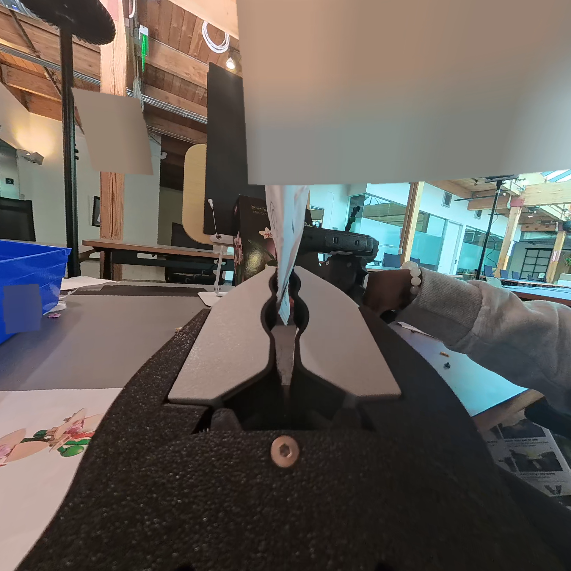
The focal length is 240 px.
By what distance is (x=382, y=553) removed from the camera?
1.48 inches

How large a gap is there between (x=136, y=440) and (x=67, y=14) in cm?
208.3

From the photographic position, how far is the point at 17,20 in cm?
281.2

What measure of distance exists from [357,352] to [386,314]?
11.31 inches

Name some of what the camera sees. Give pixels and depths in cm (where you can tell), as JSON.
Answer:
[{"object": "blue bin", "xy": [31, 278]}, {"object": "flower-printed sheet", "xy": [40, 448], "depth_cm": 15.4}]

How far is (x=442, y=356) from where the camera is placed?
16.36 inches

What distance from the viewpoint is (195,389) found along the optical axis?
0.066 meters

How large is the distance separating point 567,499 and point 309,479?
91.3 cm

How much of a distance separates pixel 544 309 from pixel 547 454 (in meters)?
0.581

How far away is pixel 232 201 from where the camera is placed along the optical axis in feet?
1.925

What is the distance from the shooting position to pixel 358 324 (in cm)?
8.6

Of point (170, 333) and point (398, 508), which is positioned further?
point (170, 333)

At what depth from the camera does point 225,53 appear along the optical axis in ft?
10.985

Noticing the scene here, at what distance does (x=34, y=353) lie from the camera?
0.873 ft

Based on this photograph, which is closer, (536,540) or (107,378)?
(536,540)

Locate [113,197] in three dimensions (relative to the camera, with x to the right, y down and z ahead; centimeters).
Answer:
(-170.5, -86.8, 237.4)

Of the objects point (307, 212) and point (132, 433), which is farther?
point (307, 212)

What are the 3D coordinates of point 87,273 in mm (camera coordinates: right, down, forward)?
(-3422, -203, 4136)
